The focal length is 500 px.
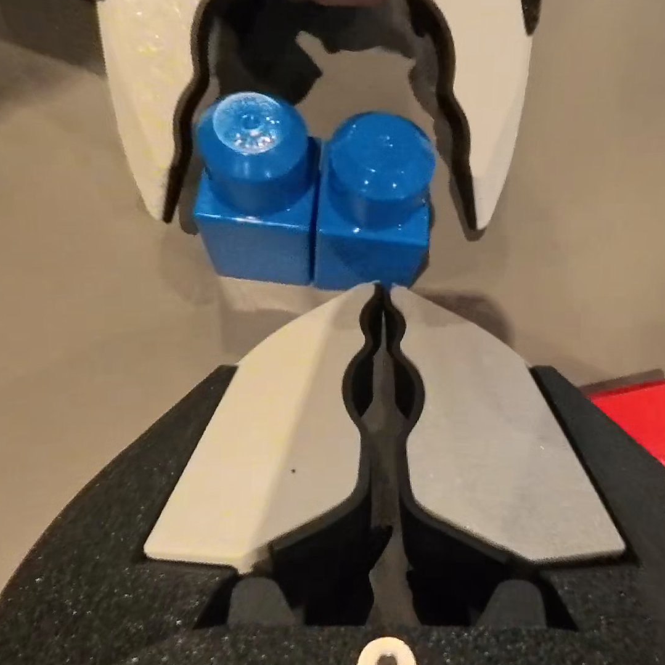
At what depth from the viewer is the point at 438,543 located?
2.64 inches

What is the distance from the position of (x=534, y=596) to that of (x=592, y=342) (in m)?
0.136

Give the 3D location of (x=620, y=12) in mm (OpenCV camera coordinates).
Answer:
(138, -151, 219)

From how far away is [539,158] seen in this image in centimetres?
19.2

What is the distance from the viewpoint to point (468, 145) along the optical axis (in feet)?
0.466

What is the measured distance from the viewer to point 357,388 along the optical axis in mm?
99

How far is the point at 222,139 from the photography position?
120 millimetres

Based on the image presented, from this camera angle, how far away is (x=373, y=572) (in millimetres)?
145

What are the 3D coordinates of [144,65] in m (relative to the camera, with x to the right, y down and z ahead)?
(-0.047, -0.069, 0.134)

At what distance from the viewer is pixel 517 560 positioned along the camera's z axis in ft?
0.197

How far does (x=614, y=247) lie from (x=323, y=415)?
154 millimetres

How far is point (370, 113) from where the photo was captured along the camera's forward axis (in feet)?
0.406

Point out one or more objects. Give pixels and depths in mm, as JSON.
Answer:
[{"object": "blue blocks", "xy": [305, 217], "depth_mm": 135}]
